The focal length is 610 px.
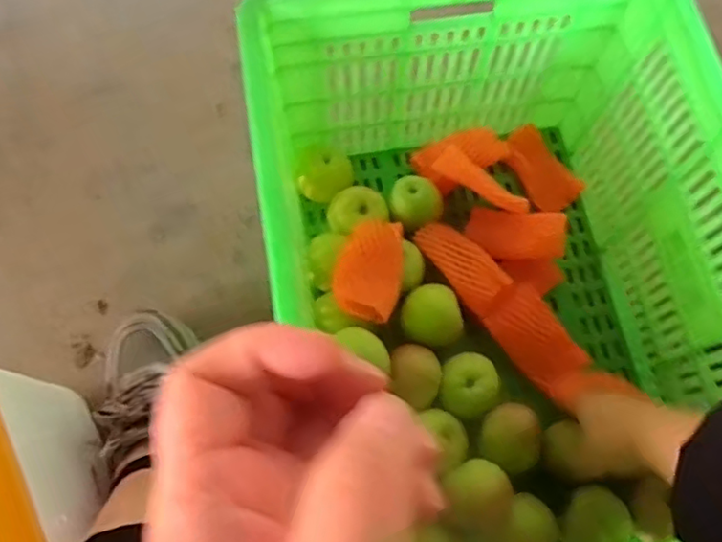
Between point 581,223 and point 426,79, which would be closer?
point 426,79

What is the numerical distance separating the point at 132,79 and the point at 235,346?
30.18 inches

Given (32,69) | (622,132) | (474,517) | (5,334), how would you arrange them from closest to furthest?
(474,517) → (622,132) → (5,334) → (32,69)

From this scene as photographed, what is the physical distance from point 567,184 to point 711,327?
26.2cm

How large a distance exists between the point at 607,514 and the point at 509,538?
4.04 inches

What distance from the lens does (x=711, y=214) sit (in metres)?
0.514

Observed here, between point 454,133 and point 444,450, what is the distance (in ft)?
1.216

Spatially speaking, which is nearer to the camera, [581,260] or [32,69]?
[581,260]

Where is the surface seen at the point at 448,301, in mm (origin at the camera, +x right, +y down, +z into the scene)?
(89, 31, 617)

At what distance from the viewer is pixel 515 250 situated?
67.2cm

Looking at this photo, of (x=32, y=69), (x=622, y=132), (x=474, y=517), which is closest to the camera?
(x=474, y=517)

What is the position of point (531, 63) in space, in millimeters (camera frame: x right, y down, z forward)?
(180, -219, 636)

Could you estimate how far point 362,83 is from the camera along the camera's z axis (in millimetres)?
626

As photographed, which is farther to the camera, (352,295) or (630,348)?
(630,348)

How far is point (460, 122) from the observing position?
72.0 cm

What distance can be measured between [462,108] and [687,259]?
0.972 ft

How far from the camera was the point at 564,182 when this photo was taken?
0.725 meters

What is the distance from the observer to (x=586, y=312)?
2.241ft

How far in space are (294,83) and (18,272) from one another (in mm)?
405

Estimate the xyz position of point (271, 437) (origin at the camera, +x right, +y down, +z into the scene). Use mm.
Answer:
(-26, 47, 174)

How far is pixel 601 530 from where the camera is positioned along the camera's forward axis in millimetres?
574

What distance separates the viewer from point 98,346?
0.693 meters

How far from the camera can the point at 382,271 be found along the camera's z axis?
62.5cm
